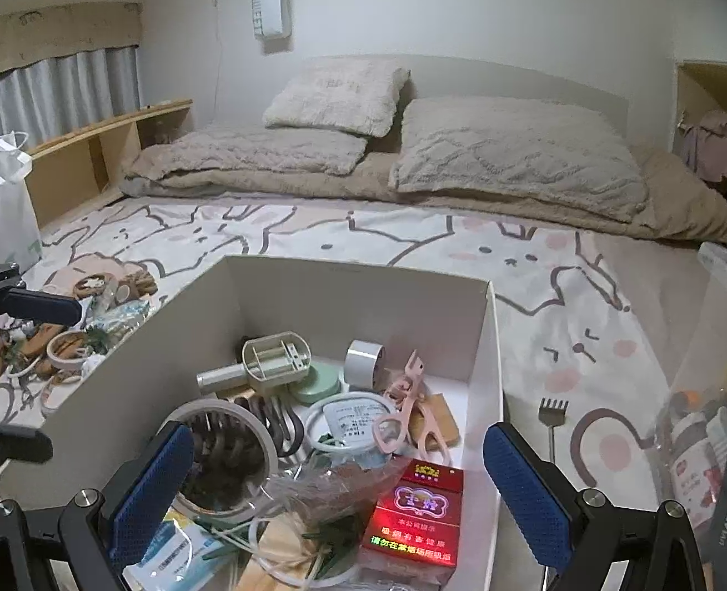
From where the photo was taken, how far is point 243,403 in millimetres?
254

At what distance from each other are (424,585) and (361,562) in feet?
0.14

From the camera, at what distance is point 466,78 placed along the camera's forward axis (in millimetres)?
956

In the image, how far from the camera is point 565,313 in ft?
1.35

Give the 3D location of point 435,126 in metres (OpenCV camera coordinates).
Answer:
(0.196, -0.451, 0.823)

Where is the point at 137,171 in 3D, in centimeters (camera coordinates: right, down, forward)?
(-76.5, -45.1, 94.0)

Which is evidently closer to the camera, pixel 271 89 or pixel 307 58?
pixel 307 58

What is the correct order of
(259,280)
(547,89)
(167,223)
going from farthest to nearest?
(547,89), (167,223), (259,280)

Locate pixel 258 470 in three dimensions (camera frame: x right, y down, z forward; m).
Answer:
(-0.078, 0.130, 0.223)

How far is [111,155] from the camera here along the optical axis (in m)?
1.03

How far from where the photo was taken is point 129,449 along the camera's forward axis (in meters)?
0.21

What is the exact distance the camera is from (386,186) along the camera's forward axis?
2.646 ft

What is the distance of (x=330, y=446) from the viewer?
23.9cm

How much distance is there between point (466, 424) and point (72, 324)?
0.31 m

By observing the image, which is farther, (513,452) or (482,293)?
(482,293)

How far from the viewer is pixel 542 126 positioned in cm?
74.9

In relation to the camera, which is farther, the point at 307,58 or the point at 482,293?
the point at 307,58

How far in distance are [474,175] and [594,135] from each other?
412 mm

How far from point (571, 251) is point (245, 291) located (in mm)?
565

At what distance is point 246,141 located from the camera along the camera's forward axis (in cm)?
89.6

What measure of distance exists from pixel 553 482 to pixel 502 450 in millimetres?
24

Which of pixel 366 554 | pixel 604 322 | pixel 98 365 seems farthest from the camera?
pixel 604 322

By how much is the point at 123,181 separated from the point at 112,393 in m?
1.14
